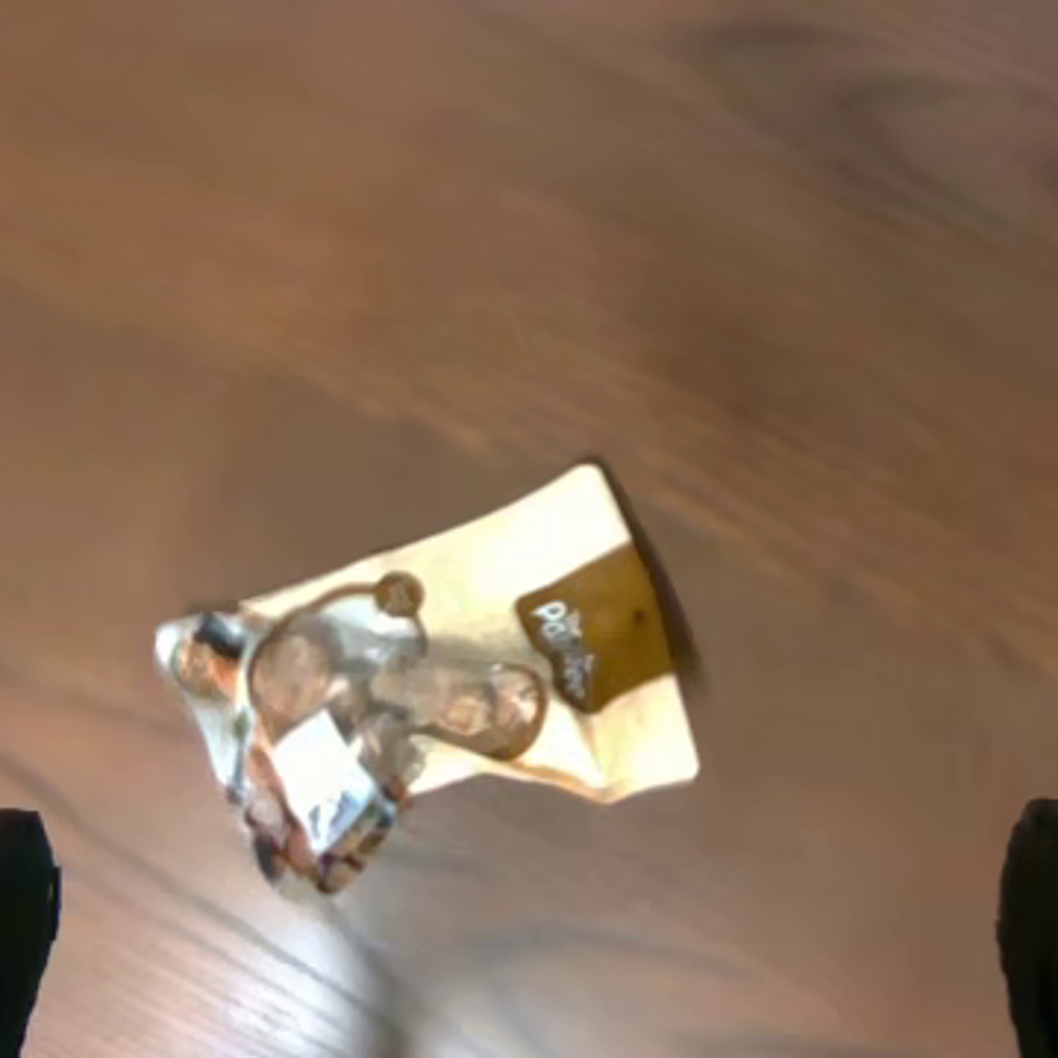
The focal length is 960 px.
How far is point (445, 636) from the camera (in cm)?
46.0
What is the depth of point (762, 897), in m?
0.439
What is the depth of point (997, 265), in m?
0.481
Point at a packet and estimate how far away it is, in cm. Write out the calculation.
Position in the image: (451, 662)
Opposite edges: (220, 780), (662, 612)
Apparent size = √((662 − 220)² + (780 − 612)²) = 473 px
Real size ≈ 21.7 cm
Distance from the camera = focal length × real size ÷ apparent size = 960 × 21.7 ÷ 473 = 44.0 cm
